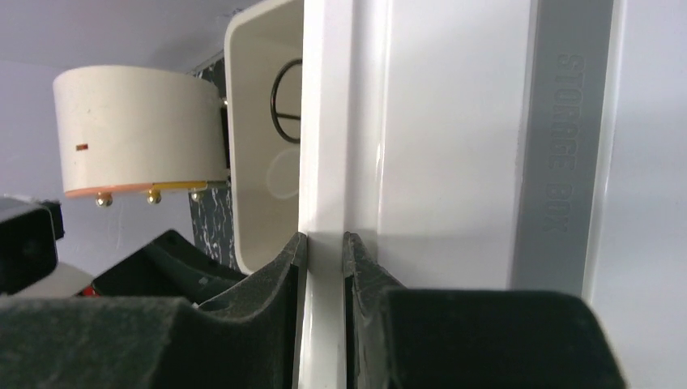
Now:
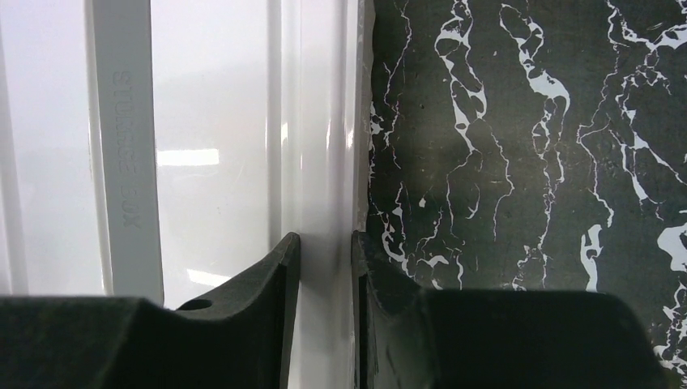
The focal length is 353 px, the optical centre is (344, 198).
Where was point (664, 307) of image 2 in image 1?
out of view
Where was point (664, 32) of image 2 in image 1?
out of view
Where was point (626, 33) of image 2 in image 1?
out of view
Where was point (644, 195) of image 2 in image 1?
out of view
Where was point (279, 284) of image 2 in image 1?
on the gripper
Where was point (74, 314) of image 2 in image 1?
on the gripper
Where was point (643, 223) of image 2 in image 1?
out of view
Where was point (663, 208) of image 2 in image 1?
out of view
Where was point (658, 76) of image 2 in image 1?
out of view
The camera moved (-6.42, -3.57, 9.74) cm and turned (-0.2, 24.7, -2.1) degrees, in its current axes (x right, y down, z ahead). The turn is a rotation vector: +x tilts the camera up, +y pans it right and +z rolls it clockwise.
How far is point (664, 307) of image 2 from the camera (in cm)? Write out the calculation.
In image 1: out of view, so can't triangulate
Estimated depth ≈ 23.9 cm
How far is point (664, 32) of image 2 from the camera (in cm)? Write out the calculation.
In image 1: out of view, so can't triangulate
Estimated depth ≈ 22.6 cm
